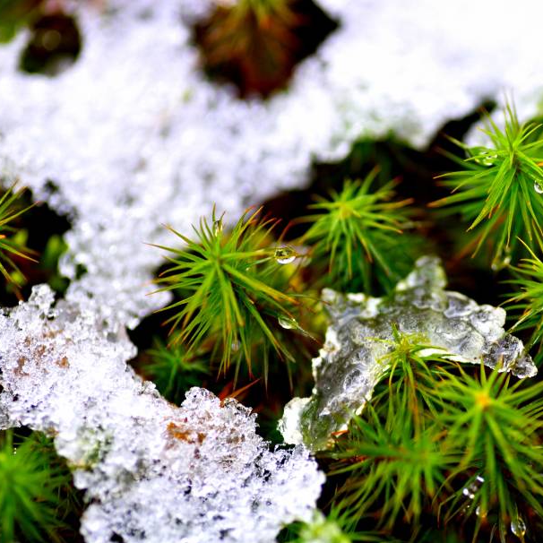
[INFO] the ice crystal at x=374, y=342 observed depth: 9.6 cm.
